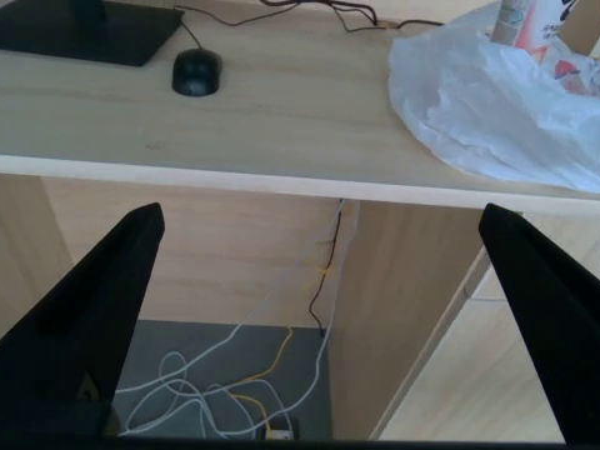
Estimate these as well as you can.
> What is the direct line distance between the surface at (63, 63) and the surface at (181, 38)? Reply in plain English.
Taking depth into account, the surface at (63, 63) and the surface at (181, 38) are 16.1 centimeters apart.
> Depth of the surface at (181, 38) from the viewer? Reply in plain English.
In this image, the depth of the surface at (181, 38) is roughly 56.3 centimeters.
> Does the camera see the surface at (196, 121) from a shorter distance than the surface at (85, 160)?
no
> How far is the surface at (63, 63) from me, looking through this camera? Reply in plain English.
The distance from the camera to the surface at (63, 63) is 46.6 centimeters.
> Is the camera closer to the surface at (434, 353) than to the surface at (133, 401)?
yes
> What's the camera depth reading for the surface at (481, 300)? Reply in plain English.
The distance between the lens and the surface at (481, 300) is 46.8 centimeters.
